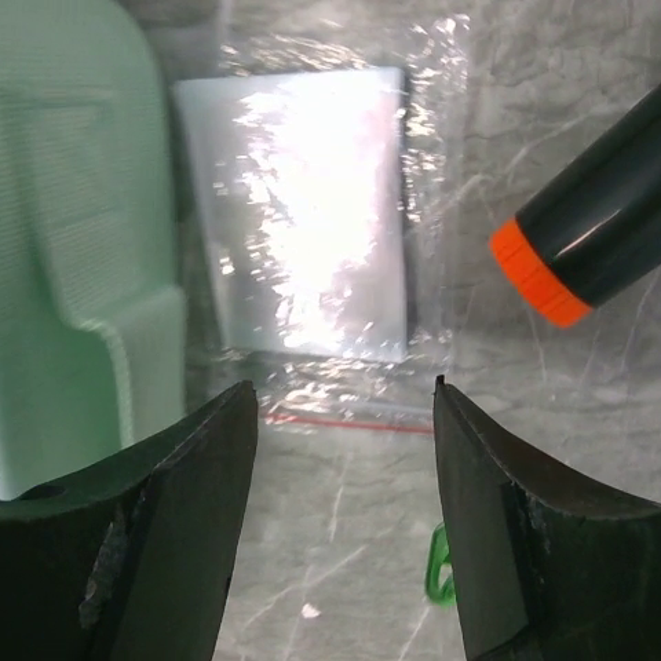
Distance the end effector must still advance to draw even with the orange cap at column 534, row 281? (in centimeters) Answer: ~1.2 cm
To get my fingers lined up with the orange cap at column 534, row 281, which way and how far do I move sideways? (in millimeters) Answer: 47 mm right
